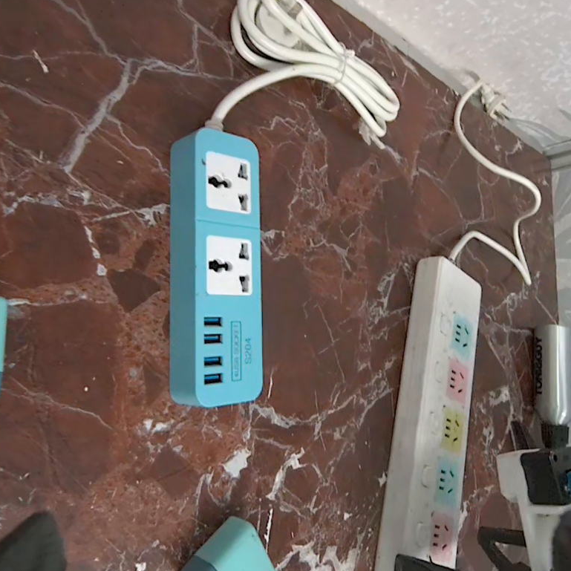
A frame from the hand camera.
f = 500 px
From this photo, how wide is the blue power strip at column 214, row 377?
0.056 metres
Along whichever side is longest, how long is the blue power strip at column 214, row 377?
0.158 metres
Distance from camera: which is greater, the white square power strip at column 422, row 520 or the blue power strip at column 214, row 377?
The white square power strip
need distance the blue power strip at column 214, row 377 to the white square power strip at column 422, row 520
0.235 metres
